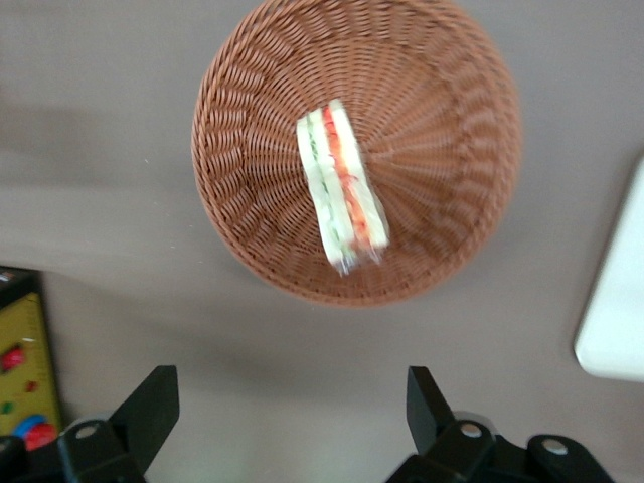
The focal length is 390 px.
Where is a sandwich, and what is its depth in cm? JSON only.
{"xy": [340, 188], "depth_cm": 32.0}
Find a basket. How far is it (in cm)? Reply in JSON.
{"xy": [442, 121], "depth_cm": 37.5}
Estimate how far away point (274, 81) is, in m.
0.37
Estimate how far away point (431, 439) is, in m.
0.12
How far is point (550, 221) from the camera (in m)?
0.41
